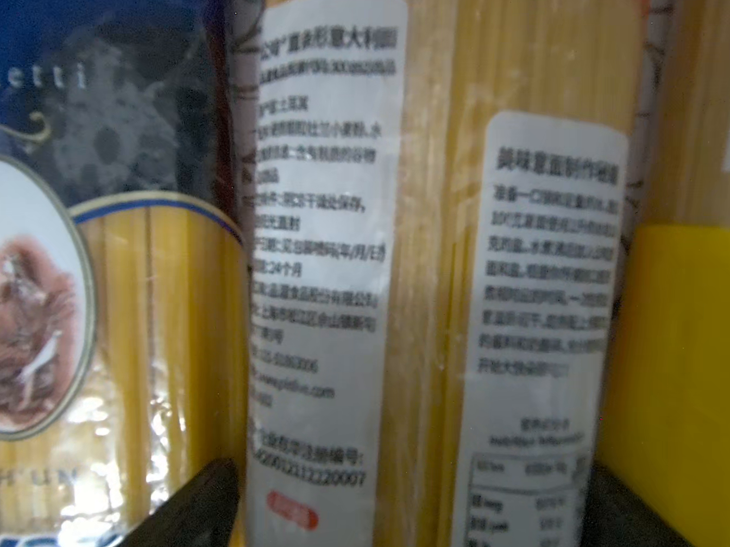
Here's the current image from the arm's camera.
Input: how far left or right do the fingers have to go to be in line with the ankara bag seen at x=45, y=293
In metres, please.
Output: For the ankara bag seen at x=45, y=293: 0.075m to the left.
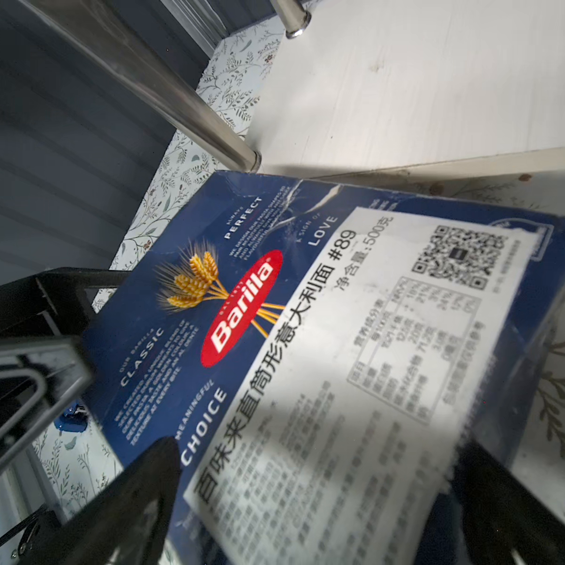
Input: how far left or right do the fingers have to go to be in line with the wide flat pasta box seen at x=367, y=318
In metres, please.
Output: For the wide flat pasta box seen at x=367, y=318: 0.018m to the right.
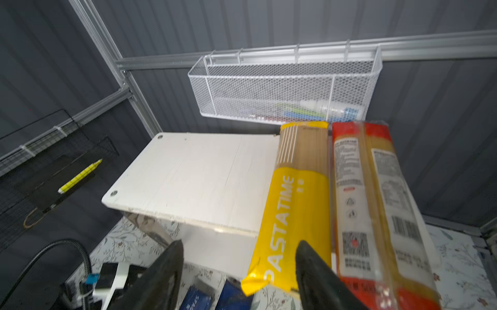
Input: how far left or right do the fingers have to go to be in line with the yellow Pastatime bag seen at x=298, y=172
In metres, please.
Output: For the yellow Pastatime bag seen at x=298, y=172: 0.090m to the right.
